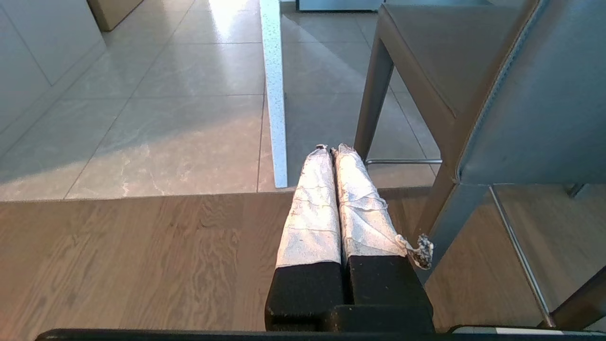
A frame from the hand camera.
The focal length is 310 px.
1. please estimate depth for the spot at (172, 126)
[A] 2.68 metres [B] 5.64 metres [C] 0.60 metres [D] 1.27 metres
[D]
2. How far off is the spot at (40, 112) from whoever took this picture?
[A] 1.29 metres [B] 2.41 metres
[A]
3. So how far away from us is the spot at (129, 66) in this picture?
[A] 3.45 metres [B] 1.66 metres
[B]
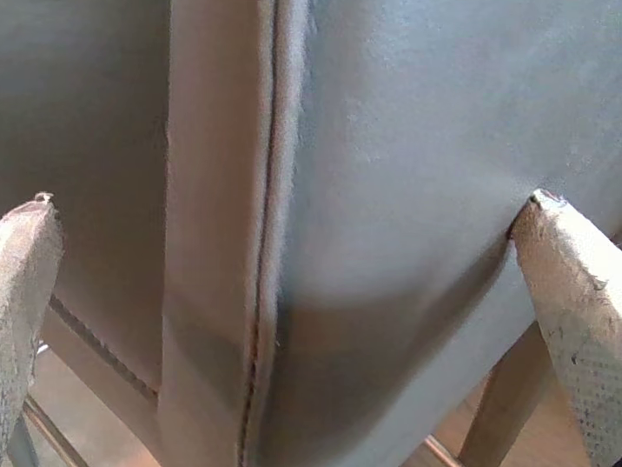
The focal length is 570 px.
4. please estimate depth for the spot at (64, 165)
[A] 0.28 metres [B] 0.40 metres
[A]
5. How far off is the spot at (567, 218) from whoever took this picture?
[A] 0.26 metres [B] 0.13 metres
[B]
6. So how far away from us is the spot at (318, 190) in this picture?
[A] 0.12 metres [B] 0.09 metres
[B]
